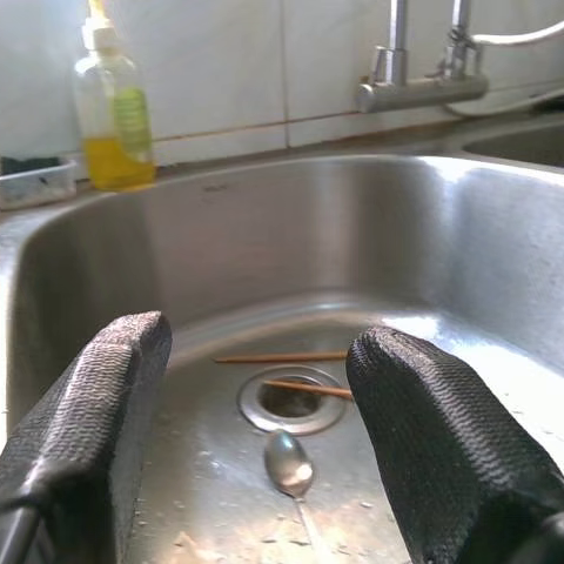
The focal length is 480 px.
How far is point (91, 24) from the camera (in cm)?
42.9
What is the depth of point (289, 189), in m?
0.540
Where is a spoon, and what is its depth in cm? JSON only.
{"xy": [288, 463], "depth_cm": 37.2}
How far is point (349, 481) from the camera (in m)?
0.371
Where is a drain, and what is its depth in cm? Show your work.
Position in the image: (272, 408)
Endpoints: (237, 400), (342, 400)
Span in the image = 342 - 237 = 105 px
Actual span ≈ 10.2 cm
Distance from the camera = focal length * actual span / span in the image = 480 * 10.2 / 105 = 46.6 cm
